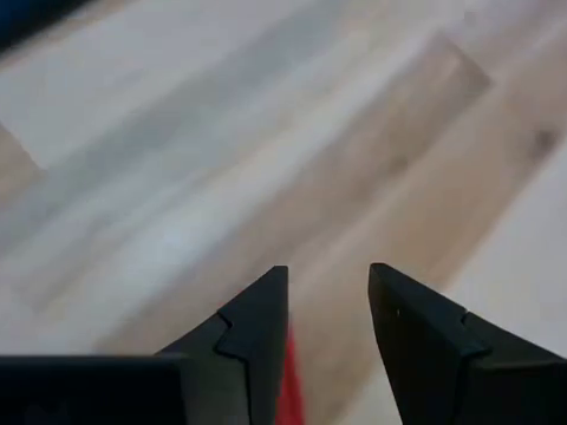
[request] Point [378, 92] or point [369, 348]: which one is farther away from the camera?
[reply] point [378, 92]
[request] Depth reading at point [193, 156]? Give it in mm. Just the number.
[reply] 148
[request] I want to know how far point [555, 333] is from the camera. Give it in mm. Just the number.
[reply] 154
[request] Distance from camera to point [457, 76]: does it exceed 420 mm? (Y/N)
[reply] N
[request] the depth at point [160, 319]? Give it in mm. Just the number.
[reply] 128
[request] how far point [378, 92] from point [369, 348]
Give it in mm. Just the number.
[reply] 111
